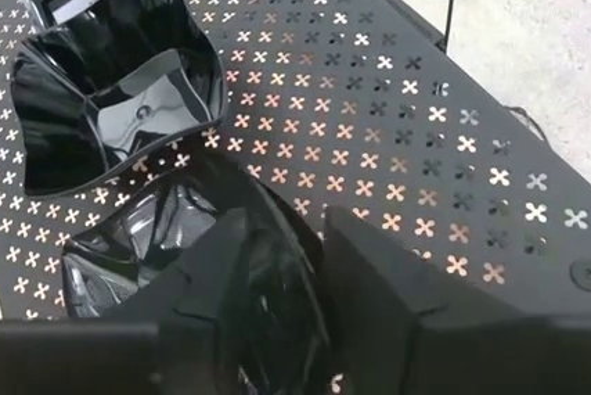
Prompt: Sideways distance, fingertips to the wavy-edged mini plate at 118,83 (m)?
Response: 0.074 m to the left

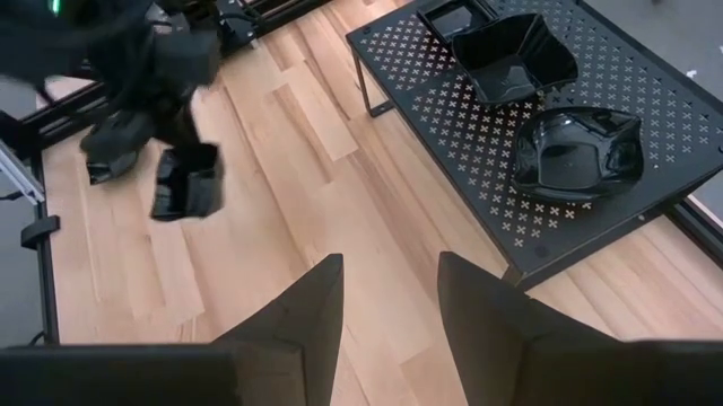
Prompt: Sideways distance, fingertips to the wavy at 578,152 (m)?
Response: 0.170 m to the right

